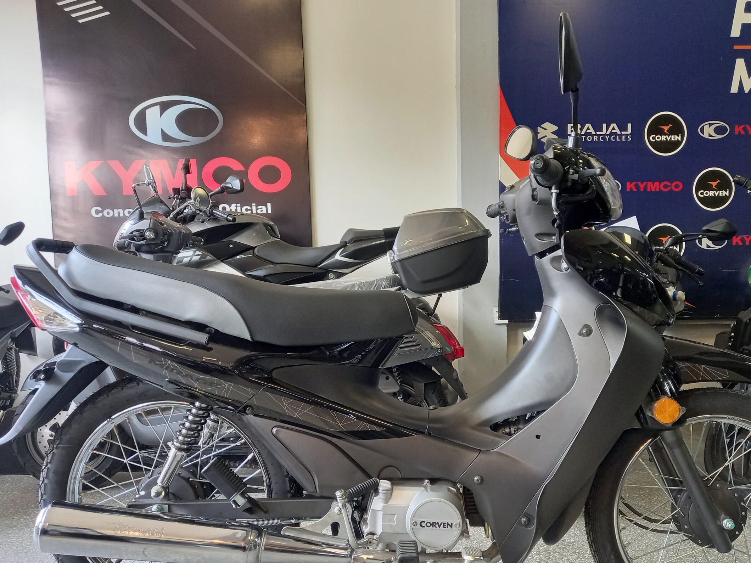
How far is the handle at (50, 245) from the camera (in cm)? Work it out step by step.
Endpoints: (31, 242), (73, 247)
Actual size: about 9.3 cm
Size in the image = sqrt((73 - 31)^2 + (247 - 242)^2) = 42 px
Focal length: about 660 px
Depth = focal length * actual size / size in the image = 660 * 9.3 / 42 = 146.1 cm
